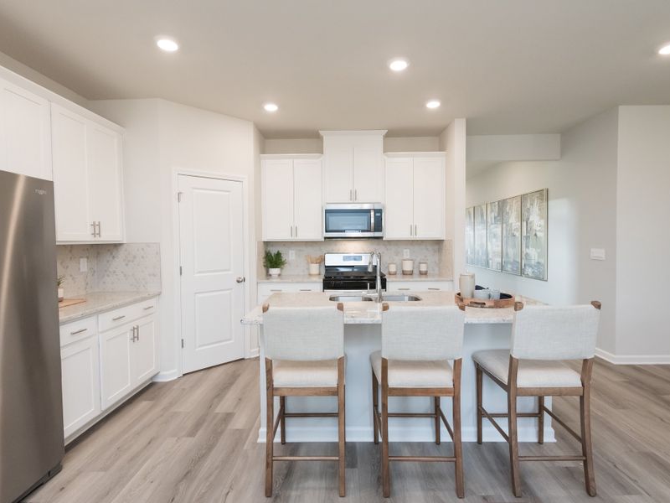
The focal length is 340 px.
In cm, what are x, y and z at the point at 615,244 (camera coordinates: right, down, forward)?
(298, -8, 365)

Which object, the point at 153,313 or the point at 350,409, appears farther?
the point at 153,313

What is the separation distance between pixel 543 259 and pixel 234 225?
4287 mm

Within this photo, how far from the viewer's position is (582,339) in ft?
5.79

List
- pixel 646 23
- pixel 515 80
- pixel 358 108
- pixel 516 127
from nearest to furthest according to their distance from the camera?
pixel 646 23 → pixel 515 80 → pixel 358 108 → pixel 516 127

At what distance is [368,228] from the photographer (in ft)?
13.8

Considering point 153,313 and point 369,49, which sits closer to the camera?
point 369,49

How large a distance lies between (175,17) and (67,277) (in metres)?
2.33

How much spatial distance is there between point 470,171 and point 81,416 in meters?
6.82

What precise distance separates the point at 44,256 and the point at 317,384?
167cm

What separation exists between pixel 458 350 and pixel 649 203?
3395mm

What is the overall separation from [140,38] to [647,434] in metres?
4.41

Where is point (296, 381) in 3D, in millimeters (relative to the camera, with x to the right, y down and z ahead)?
(-203, 693, 1827)

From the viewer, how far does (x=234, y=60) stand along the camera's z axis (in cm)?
262

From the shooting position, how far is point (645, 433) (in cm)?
238

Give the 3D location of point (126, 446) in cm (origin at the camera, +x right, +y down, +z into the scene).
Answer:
(-140, 130, 230)

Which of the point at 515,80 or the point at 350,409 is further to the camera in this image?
the point at 515,80

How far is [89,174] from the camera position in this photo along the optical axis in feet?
9.36

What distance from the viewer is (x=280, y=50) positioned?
2483mm

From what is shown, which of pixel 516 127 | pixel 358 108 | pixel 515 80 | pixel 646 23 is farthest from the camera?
pixel 516 127

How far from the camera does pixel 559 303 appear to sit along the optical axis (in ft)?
14.9

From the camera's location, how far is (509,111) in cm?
372

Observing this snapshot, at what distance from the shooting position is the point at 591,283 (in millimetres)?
4028
